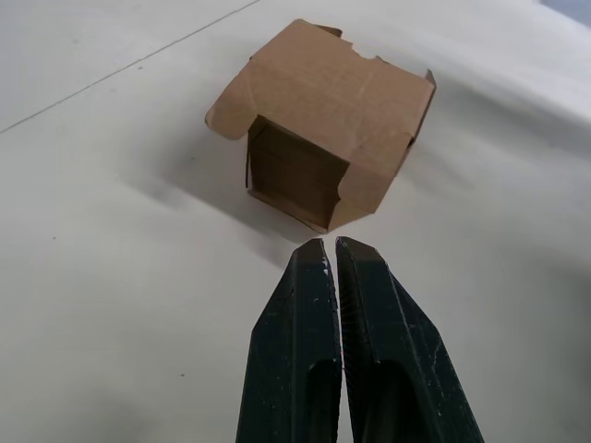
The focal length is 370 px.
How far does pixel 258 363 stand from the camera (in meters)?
0.060

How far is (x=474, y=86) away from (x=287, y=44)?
0.836ft

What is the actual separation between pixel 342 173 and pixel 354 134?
0.020 metres

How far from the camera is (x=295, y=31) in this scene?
0.667 feet

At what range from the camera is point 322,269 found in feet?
0.246

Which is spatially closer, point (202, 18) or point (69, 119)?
point (69, 119)

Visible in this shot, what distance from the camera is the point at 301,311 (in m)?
0.065

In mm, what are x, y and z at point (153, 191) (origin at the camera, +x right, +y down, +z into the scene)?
(-78, -16, 199)

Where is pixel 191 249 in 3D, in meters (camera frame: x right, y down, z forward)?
(-0.053, 0.015, 0.187)

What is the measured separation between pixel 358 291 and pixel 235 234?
13.7 cm

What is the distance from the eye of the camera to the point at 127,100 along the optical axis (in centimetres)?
23.5

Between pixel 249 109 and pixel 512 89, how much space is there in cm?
34.2

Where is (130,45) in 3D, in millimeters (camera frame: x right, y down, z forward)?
(-122, -129, 267)

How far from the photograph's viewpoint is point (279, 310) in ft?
0.225

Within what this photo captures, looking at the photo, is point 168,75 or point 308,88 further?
point 168,75

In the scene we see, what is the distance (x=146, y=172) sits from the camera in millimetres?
206

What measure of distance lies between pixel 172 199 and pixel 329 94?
0.330ft

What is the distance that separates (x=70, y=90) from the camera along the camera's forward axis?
22.8cm

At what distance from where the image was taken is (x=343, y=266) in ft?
0.268

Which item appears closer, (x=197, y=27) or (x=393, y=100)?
(x=393, y=100)

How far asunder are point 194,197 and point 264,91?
0.230 feet
